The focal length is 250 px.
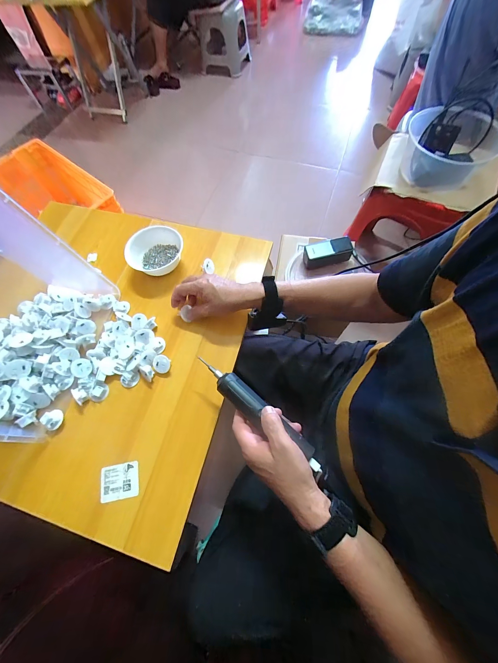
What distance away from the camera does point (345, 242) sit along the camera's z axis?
2.292 feet

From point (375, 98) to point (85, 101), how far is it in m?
1.646

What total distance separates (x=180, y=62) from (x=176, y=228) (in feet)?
4.956

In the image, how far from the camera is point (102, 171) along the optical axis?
1.641 meters

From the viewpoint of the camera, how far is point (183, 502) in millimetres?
382

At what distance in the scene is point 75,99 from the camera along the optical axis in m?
1.447

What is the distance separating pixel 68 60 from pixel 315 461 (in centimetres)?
218.1

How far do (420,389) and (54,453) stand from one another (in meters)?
0.533

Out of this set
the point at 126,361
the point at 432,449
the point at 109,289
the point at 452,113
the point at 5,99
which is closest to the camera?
the point at 432,449

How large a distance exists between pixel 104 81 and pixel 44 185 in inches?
32.09

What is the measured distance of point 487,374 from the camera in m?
0.193

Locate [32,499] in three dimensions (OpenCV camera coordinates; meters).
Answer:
(-0.330, 0.257, 0.387)

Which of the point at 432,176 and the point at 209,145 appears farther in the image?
the point at 209,145

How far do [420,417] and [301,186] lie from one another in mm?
1375

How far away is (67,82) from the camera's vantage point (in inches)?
54.13

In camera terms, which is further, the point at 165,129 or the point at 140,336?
the point at 165,129

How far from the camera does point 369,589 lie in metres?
0.255

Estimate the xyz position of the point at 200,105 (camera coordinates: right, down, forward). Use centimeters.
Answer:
(-27.8, -131.1, 146.6)

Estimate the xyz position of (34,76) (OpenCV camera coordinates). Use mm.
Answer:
(-1112, -1323, 1313)

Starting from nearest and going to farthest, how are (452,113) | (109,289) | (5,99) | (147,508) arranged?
(147,508) → (109,289) → (452,113) → (5,99)

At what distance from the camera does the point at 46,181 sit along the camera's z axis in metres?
1.092

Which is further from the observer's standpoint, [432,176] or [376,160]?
[376,160]

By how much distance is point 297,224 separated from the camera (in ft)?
5.083
